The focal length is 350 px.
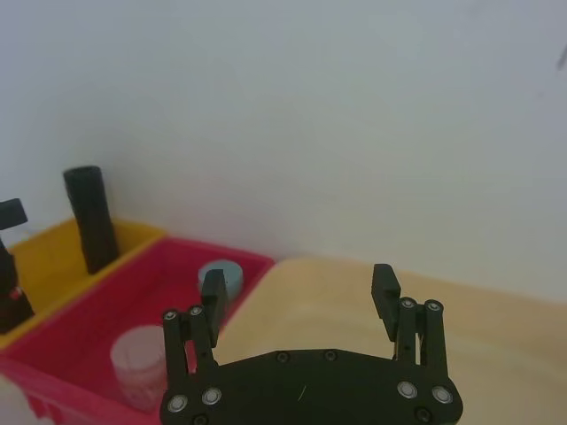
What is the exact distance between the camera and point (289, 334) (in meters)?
0.421

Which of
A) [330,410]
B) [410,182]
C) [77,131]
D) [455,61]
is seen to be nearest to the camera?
[330,410]

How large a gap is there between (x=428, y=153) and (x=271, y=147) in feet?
0.555

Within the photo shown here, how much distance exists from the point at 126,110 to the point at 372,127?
12.67 inches

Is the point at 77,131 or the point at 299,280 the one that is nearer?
the point at 299,280

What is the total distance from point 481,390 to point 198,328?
34.2cm

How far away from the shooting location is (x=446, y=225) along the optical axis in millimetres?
356

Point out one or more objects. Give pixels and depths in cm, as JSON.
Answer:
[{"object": "beige tray", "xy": [299, 288], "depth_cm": 44.5}]

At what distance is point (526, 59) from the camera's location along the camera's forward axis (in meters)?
0.282

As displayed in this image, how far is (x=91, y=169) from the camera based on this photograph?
475 millimetres

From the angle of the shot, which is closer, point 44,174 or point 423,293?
point 423,293

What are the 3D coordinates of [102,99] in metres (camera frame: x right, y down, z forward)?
(-0.246, -0.152, 0.465)

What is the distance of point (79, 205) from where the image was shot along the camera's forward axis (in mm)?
471

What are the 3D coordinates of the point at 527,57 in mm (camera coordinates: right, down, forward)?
(198, -127, 281)

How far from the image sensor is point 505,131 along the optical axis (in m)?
0.306

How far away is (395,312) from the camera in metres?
0.149

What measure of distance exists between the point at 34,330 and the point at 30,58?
378 millimetres

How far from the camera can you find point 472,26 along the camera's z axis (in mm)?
286
